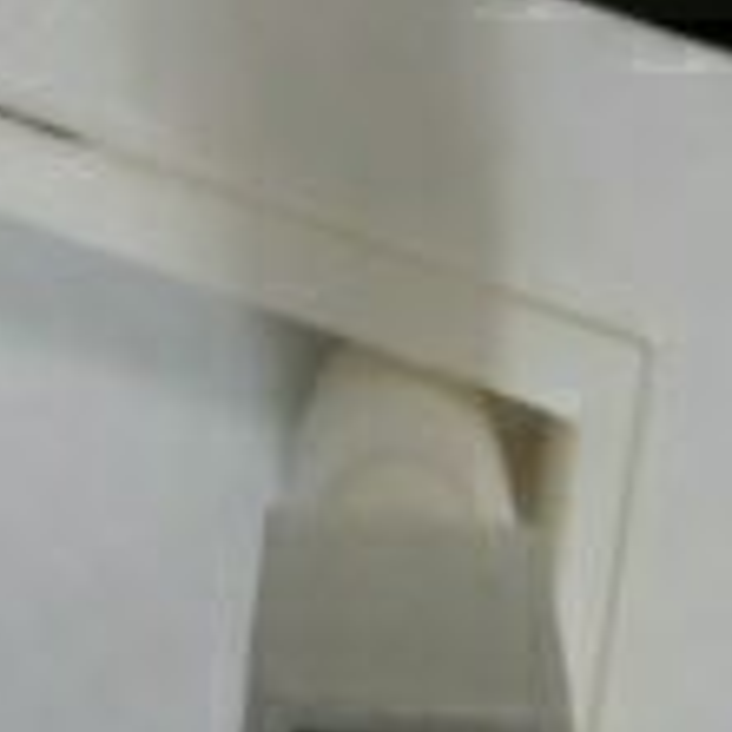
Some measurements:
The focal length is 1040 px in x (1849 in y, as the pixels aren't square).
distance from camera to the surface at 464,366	12.9 cm
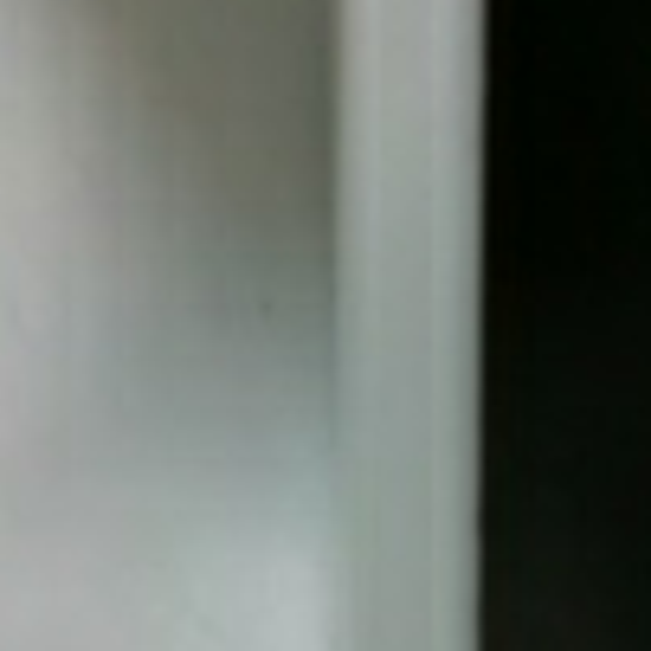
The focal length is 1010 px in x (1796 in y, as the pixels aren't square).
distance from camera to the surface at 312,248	8.8 cm
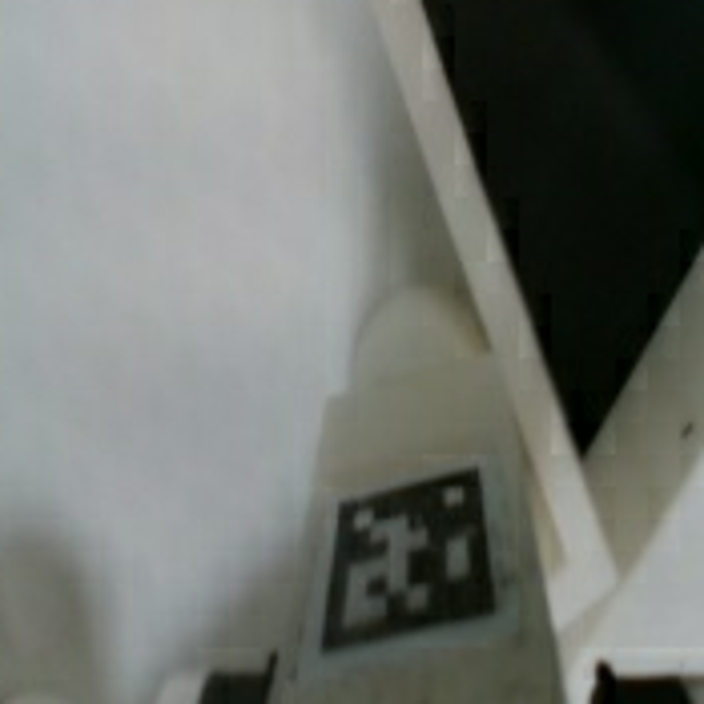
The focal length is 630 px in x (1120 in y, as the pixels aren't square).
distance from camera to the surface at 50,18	13.4 cm
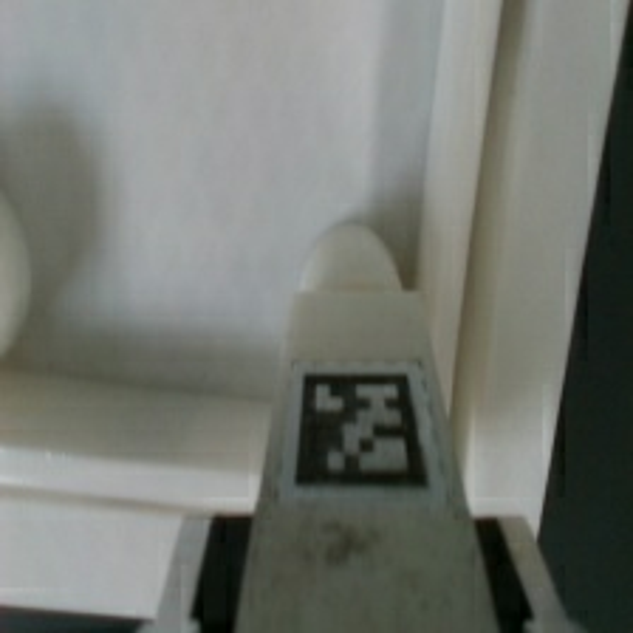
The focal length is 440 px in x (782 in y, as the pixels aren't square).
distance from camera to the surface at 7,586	13.3 cm
